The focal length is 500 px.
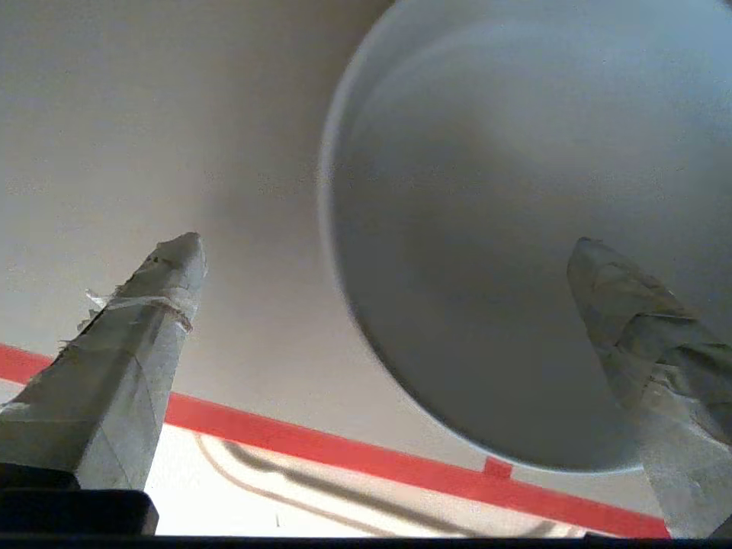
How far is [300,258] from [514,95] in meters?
0.08

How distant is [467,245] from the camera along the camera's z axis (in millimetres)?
152

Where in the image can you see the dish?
[569, 228]

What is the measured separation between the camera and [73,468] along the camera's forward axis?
63 mm

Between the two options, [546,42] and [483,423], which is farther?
[546,42]

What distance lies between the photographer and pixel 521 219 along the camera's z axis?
0.15 metres

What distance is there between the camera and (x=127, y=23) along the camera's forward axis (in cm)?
14.4

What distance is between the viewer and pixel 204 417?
143 mm

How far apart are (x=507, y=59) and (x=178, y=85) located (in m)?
0.10

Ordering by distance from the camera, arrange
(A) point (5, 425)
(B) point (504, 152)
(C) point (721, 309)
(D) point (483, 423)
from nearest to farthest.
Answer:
(A) point (5, 425)
(D) point (483, 423)
(C) point (721, 309)
(B) point (504, 152)

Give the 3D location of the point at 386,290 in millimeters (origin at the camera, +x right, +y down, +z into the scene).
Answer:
(5, 5, 143)

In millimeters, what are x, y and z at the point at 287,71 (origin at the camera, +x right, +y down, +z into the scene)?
(-25, -63, 154)

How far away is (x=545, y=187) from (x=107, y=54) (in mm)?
135

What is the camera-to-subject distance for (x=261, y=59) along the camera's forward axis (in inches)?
5.99

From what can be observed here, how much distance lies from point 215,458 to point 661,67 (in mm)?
240

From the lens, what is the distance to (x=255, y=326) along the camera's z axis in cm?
14.8

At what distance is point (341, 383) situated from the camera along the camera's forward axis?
0.15 meters
